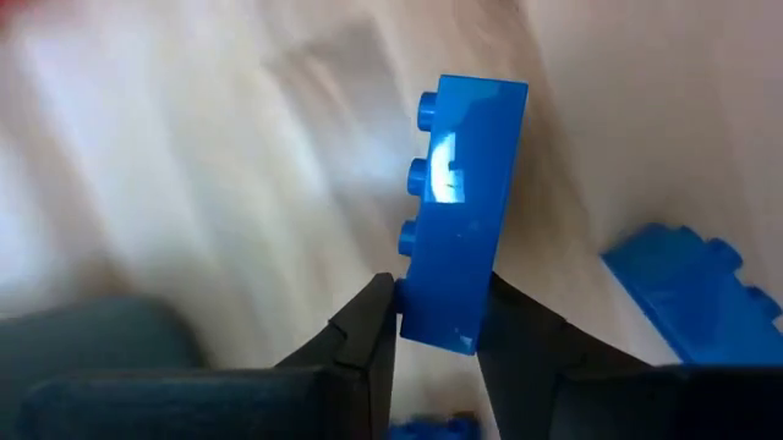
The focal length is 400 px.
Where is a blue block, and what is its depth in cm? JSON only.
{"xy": [471, 114], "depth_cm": 8.6}
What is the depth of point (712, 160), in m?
0.118
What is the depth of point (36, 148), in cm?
16.1
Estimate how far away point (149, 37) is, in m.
0.144
